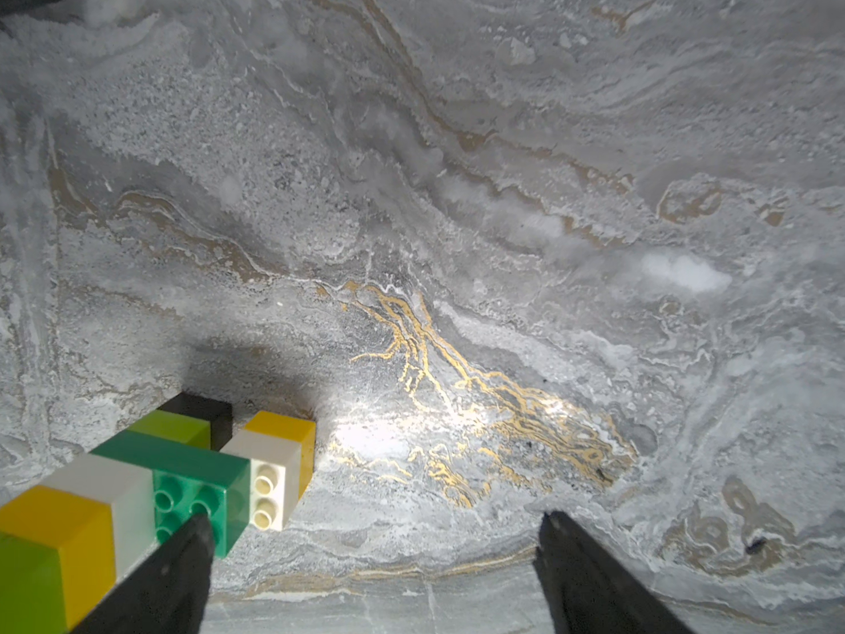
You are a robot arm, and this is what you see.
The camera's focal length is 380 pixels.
How far must the arm move sideways so the gripper is aligned with the giraffe located at column 87, row 516, in centimetres? Round it. Format: JSON Positive means right.
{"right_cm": -10}
Ignoring left-right and up-down, how far ahead of the fingers along the gripper's axis is the giraffe located at column 87, row 516, in centimetres? Round it. Format: JSON
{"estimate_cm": 3}
